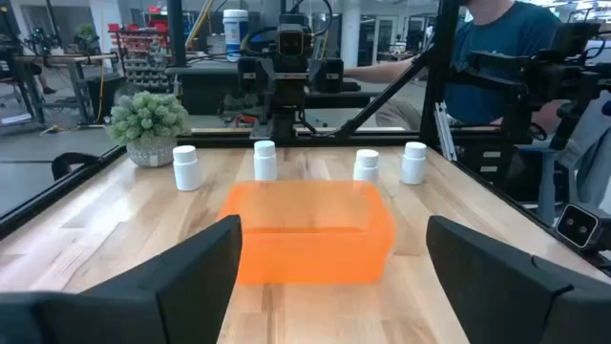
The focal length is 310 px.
Would a person facing the camera need to reach to their right to get the bottle seen at (187, 175)?
Options: no | yes
yes
Sorting the image centre and the bottle seen at (187, 175) by x ascending, which comes first, the centre or the object?
Options: the centre | the object
the object
After spinning the image half a turn, is the potted plant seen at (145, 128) on the left-hand side?
Options: yes | no
no
